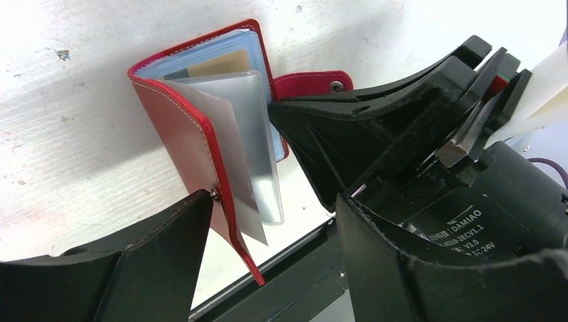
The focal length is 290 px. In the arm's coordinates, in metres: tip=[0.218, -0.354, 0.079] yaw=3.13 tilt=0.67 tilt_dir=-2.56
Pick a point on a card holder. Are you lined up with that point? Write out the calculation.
Card holder: at (186, 131)
Where the gripper would land, going straight down: (260, 185)
Gap right in the image ≈ -0.034 m
Gap up in the image ≈ 0.041 m
Image right, in the arm's axes = (cos(yaw), sin(yaw)) = (cos(3.13), sin(3.13)) = (-1.000, 0.012)
Image up, in the arm's axes = (-sin(yaw), cos(yaw)) = (-0.012, -1.000)
Move = gap right × image right + gap up × image up = -0.034 × (-1.000, 0.012) + 0.041 × (-0.012, -1.000) = (0.034, -0.041) m
Target = tip + move = (0.218, -0.354) + (0.034, -0.041) = (0.252, -0.395) m
Length of the move = √(0.034² + (-0.041)²) = 0.053 m
Lined up (within 0.02 m)? 0.053 ≥ 0.02, so no
